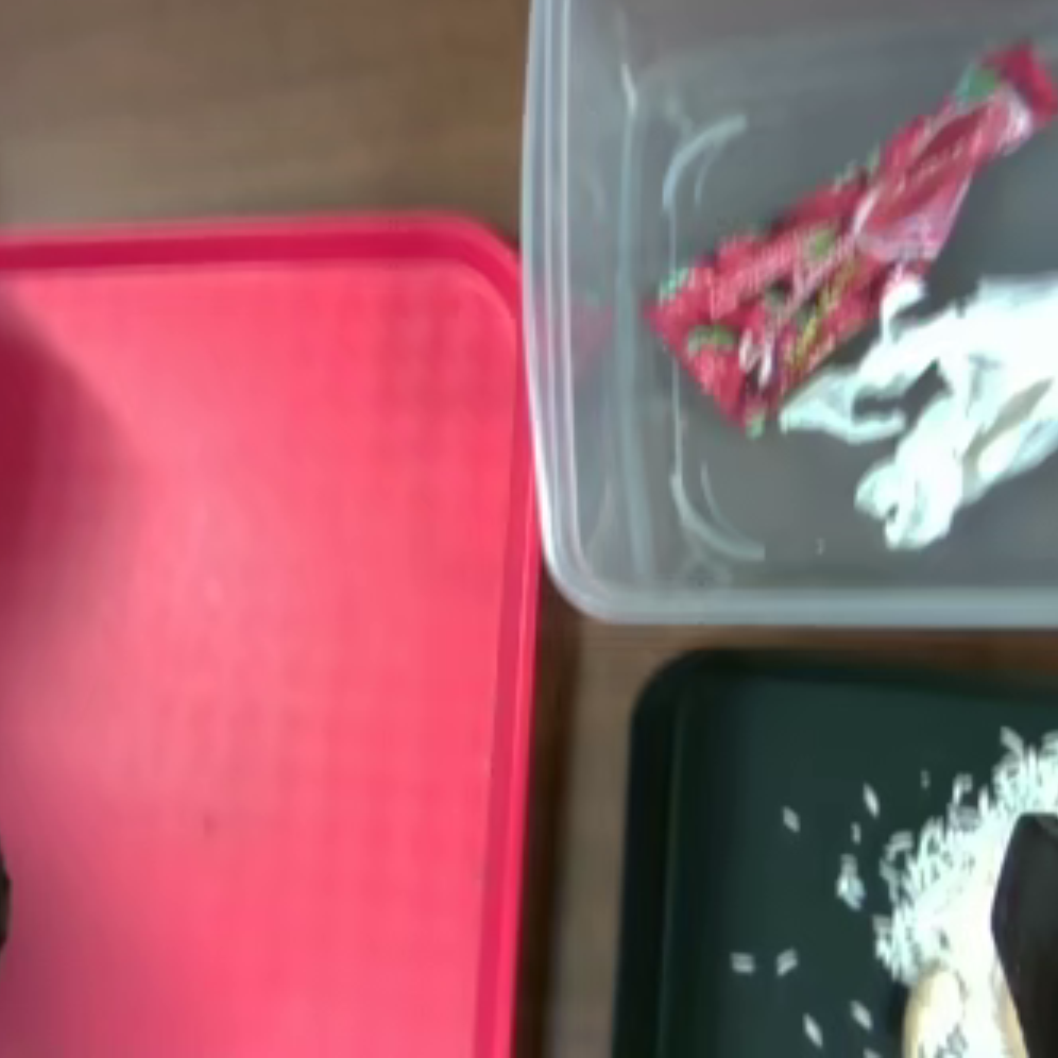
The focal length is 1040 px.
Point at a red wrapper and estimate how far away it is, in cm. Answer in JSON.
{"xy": [775, 297], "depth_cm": 32.0}
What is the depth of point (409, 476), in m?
0.36
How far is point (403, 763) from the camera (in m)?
0.35
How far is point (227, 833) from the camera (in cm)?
36.4
